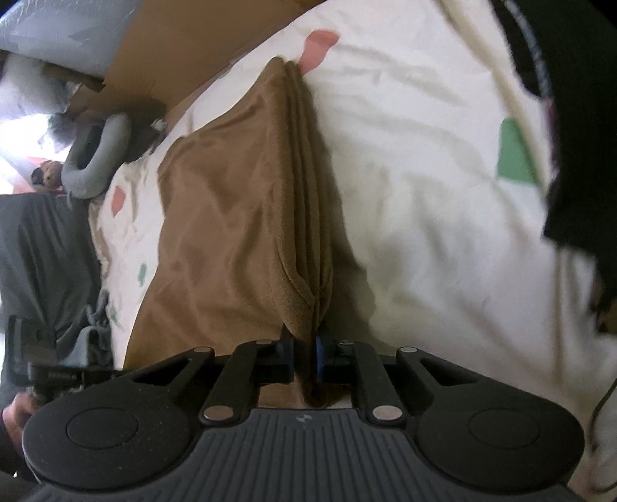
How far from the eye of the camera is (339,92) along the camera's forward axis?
20.5cm

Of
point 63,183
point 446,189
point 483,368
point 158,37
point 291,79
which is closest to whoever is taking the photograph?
point 483,368

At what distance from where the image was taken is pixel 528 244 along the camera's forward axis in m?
0.103

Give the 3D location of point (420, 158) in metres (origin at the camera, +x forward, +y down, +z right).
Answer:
(0.156, -0.064, 0.072)

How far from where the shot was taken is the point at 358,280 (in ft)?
0.543

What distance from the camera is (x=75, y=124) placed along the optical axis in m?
0.536

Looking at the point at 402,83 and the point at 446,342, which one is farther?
the point at 402,83

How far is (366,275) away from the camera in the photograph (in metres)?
0.163

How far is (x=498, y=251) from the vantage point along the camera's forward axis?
11.3cm

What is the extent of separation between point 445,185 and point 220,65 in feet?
1.476

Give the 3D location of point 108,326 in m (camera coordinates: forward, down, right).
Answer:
(0.497, 0.137, -0.416)

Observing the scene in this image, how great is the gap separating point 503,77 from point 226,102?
1.003 feet

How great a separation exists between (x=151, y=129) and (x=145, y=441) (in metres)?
0.670

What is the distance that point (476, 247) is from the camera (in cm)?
12.2

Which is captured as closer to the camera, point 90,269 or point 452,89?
point 452,89

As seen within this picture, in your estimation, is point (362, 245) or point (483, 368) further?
point (362, 245)

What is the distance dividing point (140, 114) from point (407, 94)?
631 mm

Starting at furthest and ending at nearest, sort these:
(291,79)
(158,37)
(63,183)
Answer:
(63,183), (158,37), (291,79)

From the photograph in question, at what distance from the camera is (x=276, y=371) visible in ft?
0.292

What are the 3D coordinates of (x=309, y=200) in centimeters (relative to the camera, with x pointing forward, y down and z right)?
(16.5, -3.6, 0.3)

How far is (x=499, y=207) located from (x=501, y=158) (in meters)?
0.029

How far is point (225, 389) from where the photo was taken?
0.063 m

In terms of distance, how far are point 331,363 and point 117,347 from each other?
546 millimetres
